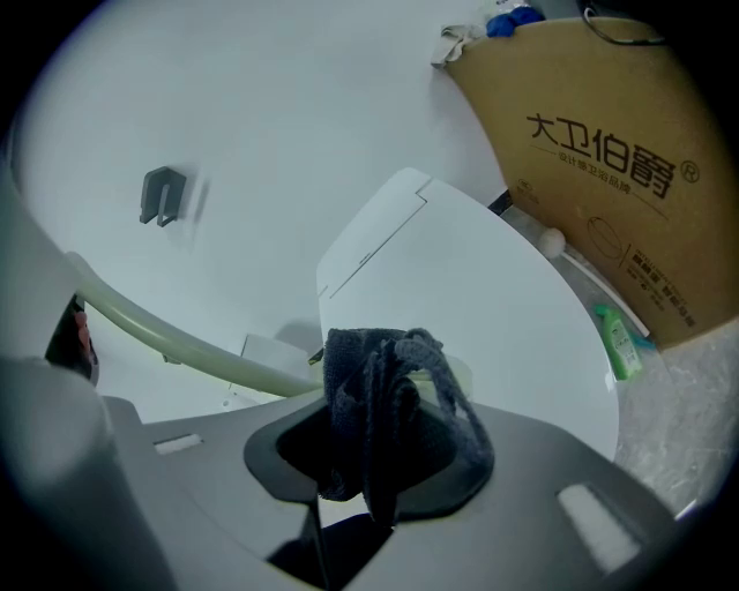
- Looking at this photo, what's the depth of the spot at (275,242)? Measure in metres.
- Measured from the camera, the spot at (275,242) is 0.577 metres away.
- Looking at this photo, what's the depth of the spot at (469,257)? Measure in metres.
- The estimated depth of the spot at (469,257) from the camera is 0.205 metres.
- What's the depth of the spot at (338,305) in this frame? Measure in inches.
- Looking through the camera, the spot at (338,305) is about 15.3 inches away.
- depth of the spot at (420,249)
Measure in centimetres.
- Seen from the camera, the spot at (420,249) lies at a depth of 27.0 centimetres.
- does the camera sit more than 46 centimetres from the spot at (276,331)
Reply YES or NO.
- YES.
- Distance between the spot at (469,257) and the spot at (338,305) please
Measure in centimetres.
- The spot at (469,257) and the spot at (338,305) are 28.0 centimetres apart.
